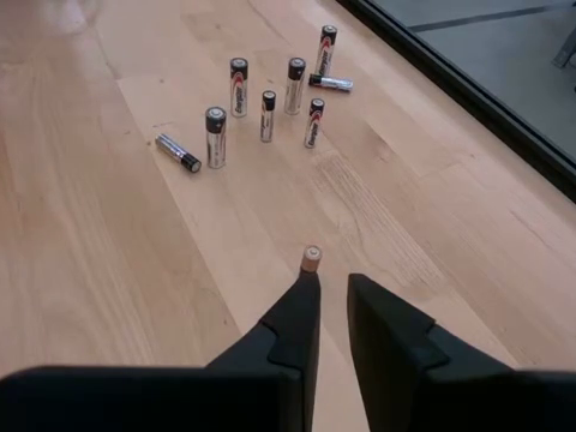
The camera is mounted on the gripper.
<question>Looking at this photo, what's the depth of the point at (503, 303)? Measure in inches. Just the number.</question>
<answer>10.1</answer>
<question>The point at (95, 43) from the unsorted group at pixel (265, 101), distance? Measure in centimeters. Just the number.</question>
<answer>20.9</answer>
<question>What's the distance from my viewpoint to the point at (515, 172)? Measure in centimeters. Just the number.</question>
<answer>34.0</answer>
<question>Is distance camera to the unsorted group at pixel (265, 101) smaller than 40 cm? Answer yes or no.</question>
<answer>yes</answer>
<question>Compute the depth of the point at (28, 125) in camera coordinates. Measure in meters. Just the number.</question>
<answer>0.307</answer>
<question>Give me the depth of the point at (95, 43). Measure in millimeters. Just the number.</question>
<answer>384</answer>
